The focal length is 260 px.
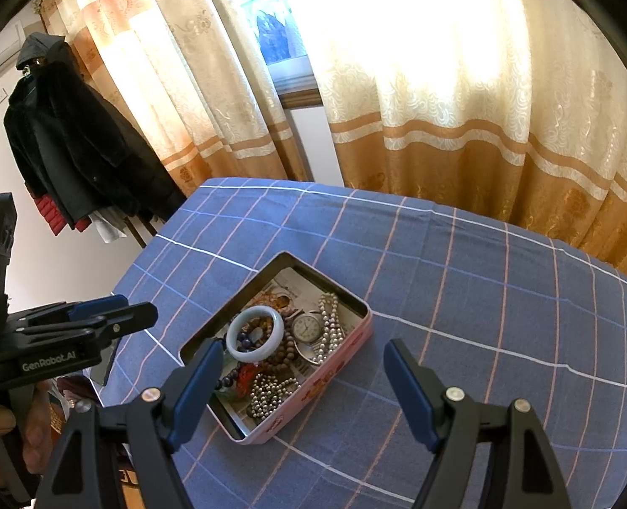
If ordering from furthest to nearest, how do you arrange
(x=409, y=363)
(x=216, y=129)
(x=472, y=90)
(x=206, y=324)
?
1. (x=216, y=129)
2. (x=472, y=90)
3. (x=206, y=324)
4. (x=409, y=363)

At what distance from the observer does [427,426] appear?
6.4 centimetres

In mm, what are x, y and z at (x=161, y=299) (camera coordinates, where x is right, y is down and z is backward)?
(-277, 78, -406)

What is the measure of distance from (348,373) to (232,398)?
0.470 feet

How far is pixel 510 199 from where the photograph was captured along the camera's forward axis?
1.805 ft

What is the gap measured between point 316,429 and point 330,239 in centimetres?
26.3

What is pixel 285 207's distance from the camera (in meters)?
0.463

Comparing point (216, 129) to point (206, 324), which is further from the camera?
point (216, 129)

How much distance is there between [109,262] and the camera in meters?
1.131

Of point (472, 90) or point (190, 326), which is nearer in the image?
point (190, 326)

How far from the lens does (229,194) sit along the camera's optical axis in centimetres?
56.0

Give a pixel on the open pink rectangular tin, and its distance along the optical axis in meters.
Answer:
(308, 391), 0.231 meters

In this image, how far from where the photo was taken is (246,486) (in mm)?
188

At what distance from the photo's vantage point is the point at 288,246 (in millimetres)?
403

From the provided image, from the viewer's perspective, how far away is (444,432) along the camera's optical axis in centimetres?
5.7

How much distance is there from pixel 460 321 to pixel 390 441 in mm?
155

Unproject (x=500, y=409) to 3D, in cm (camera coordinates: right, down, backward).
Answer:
(6.7, 5.2, -6.0)

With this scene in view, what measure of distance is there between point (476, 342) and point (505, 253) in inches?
5.59
